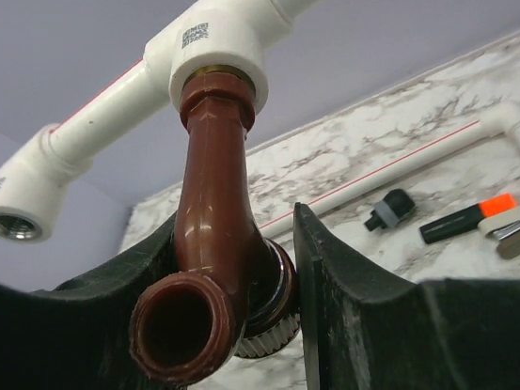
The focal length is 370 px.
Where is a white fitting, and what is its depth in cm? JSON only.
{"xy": [213, 37], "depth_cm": 13.8}
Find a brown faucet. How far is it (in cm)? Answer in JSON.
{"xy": [228, 304], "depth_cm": 7.9}
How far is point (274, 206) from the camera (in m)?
0.65
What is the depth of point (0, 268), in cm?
73.2
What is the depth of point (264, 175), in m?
0.71
